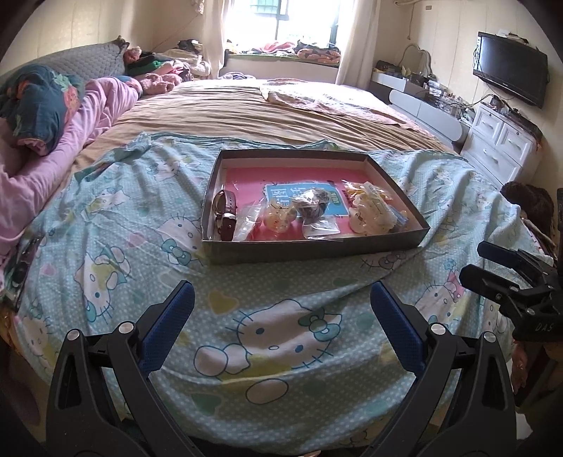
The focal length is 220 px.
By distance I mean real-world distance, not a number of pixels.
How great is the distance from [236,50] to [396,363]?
3.154 meters

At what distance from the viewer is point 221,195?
278 mm

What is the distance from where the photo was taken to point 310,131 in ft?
1.920

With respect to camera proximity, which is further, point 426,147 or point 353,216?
point 426,147

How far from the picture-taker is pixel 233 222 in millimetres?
229

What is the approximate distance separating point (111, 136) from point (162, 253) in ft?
2.147

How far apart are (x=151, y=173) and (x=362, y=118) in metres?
0.774

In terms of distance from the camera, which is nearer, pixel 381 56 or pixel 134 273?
pixel 134 273

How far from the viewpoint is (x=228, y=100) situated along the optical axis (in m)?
0.846

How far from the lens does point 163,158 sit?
41.7cm

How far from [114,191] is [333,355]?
0.435 meters

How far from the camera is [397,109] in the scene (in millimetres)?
1816

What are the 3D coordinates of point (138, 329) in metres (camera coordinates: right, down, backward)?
(-0.054, 0.040, -0.062)

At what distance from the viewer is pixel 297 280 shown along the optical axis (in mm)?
231

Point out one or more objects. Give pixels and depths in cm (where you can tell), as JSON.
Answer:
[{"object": "tan blanket", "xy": [264, 112], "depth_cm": 70.4}, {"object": "pink quilt", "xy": [70, 140]}, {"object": "wall television", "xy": [510, 70]}, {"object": "shallow grey box", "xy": [316, 251], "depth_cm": 23.9}, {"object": "dark floral pillow", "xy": [35, 102]}, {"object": "white dresser", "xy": [499, 144]}]

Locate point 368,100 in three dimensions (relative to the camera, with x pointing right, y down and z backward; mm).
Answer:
(573, -814, -1170)

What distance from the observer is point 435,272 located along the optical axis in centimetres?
24.6

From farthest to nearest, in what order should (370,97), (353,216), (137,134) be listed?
1. (370,97)
2. (137,134)
3. (353,216)
